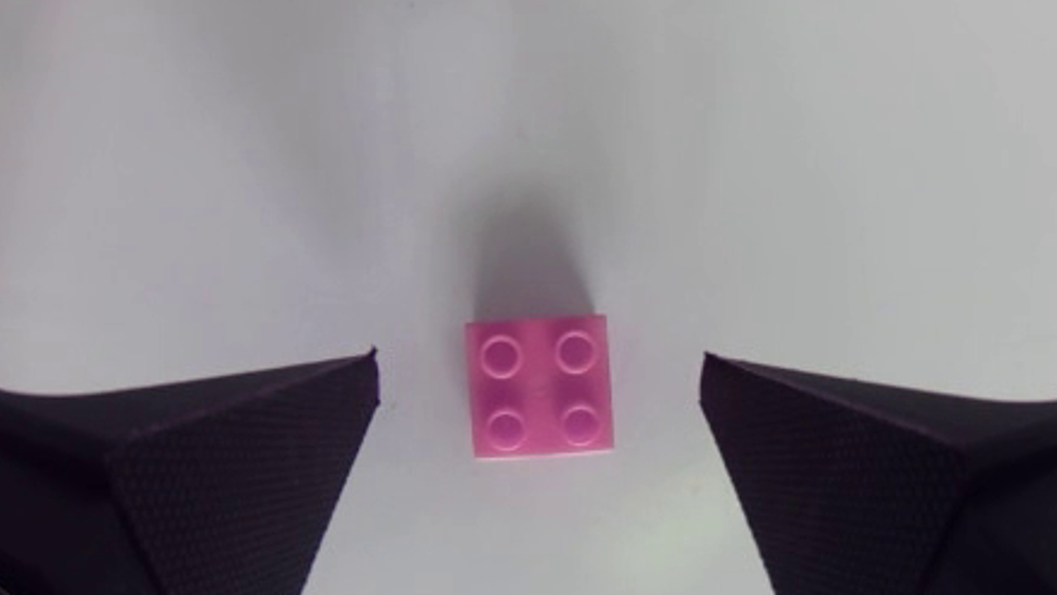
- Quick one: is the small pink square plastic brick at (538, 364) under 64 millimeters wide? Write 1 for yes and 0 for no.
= 1
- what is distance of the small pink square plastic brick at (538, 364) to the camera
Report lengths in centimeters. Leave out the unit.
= 11.8
